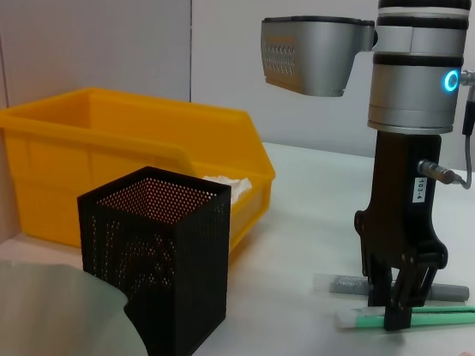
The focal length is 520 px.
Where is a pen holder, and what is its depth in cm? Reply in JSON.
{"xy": [159, 266], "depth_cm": 31.5}
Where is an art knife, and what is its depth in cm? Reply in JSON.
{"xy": [446, 314], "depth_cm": 41.5}
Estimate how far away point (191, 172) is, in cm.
40.3
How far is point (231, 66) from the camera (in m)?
0.820
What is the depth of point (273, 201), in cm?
62.1
